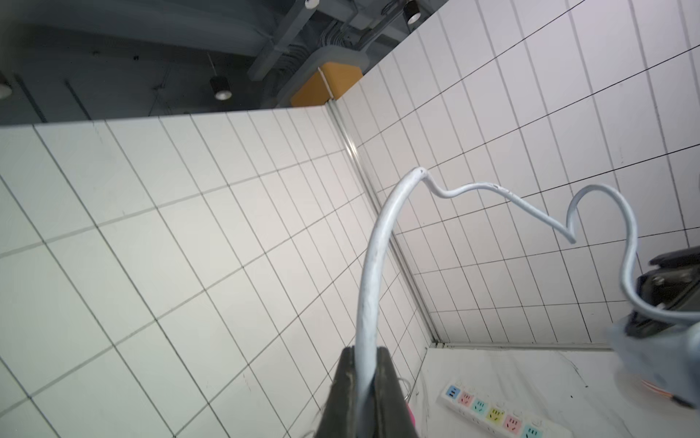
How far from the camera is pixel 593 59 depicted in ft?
1.644

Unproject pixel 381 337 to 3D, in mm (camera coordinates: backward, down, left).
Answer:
(-767, 343, -59)

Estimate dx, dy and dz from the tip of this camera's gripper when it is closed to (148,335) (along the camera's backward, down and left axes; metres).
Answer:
(-0.277, 0.112, 0.325)

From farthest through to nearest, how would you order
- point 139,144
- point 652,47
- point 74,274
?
1. point 652,47
2. point 139,144
3. point 74,274

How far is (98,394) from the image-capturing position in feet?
1.054

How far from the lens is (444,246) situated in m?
0.817

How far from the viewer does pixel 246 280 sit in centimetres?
50.7

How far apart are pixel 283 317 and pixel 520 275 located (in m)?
0.671

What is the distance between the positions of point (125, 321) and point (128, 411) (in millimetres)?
112

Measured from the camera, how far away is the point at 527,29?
534 millimetres

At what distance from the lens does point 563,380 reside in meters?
0.620

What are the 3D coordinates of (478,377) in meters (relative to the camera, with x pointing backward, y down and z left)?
(-0.734, 0.439, -0.345)

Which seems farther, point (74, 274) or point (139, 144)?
point (139, 144)

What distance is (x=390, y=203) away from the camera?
0.106m

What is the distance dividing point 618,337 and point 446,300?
0.707m

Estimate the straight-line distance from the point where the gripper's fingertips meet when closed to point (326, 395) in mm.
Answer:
594

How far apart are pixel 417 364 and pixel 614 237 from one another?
65.7 cm

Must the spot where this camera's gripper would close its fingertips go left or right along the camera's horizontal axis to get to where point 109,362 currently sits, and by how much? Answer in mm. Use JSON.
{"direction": "left", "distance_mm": 346}

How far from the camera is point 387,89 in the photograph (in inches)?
28.42

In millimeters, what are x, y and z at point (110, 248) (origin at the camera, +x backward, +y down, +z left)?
(-365, 39, 375)

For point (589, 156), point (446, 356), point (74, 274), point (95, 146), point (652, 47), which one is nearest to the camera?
point (74, 274)

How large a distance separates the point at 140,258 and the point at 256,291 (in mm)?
201

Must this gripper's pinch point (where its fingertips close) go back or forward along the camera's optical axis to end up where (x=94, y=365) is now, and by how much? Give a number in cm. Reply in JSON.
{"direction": "forward", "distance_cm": 22.9}

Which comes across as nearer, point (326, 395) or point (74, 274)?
point (74, 274)

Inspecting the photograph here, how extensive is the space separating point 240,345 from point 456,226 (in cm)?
64.2

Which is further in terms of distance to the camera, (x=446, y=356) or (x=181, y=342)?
(x=446, y=356)

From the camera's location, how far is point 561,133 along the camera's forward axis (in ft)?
1.864
